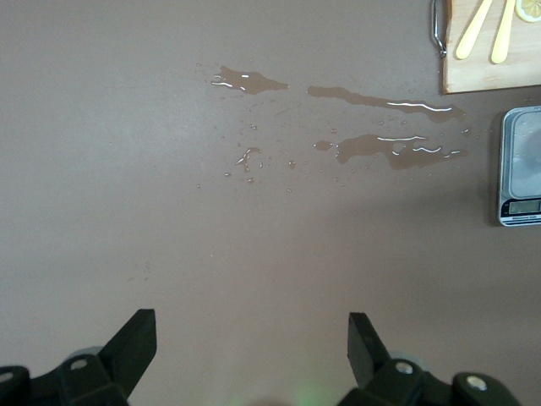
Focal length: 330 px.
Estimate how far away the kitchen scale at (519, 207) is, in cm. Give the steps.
Actual size ≈ 20.1 cm
Opposite edges: (519, 108), (519, 225)
Apparent size = 225 - 108 = 117 px
Distance = focal length × actual size / apparent size = 330 × 20.1 / 117 = 56.7 cm
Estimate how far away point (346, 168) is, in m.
0.584
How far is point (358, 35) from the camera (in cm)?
53.7
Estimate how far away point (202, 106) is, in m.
0.567
